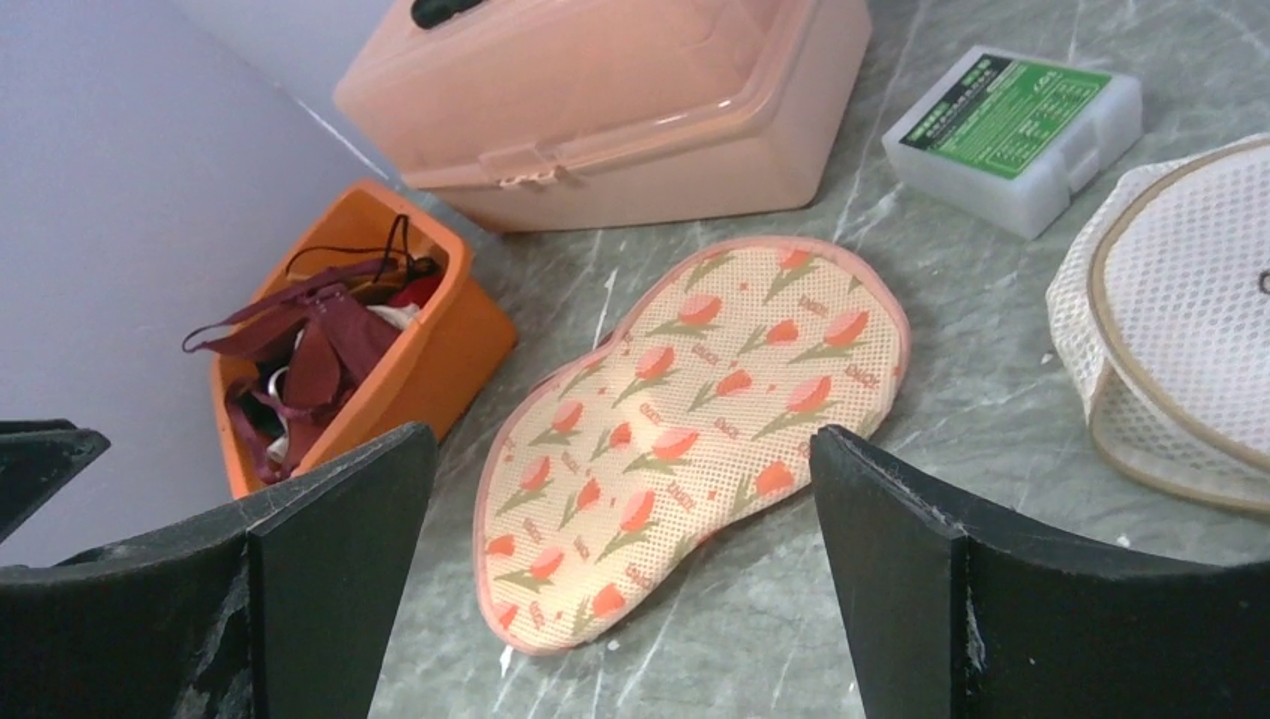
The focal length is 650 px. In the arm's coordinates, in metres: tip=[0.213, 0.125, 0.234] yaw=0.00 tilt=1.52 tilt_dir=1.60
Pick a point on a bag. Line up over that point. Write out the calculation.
Bag: pixel (1156, 300)
Spot straight below the gripper: (915, 639)
Gap right in the image ~ 0.140 m
Gap up in the image ~ 0.108 m
Image right, in the arm's axes = (cos(yaw), sin(yaw)) = (cos(0.00), sin(0.00)) = (1.000, 0.000)
Image up, in the arm's axes = (-sin(yaw), cos(yaw)) = (0.000, 1.000)
Move = gap right * image right + gap up * image up = 0.140 * (1.000, 0.000) + 0.108 * (0.000, 1.000) = (0.140, 0.108) m
Goal = tip + move = (0.213, 0.125) + (0.140, 0.108) = (0.353, 0.233) m
Distance to move = sqrt(0.140**2 + 0.108**2) = 0.177 m
Lined up before moving (within 0.02 m)? 0.177 >= 0.02, so no
